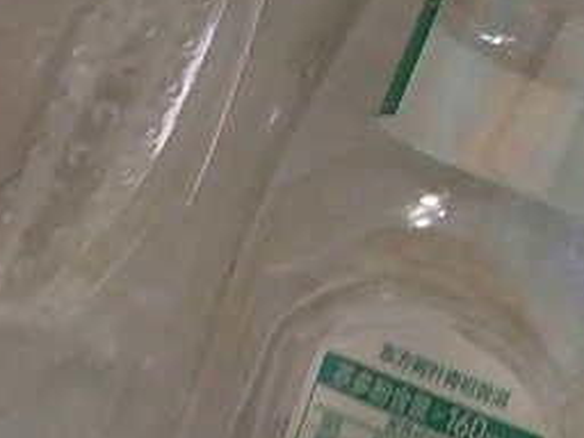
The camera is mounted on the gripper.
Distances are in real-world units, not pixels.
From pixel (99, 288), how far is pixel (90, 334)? 9 millimeters
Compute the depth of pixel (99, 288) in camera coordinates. 172 millimeters
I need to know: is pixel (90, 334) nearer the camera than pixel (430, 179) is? No
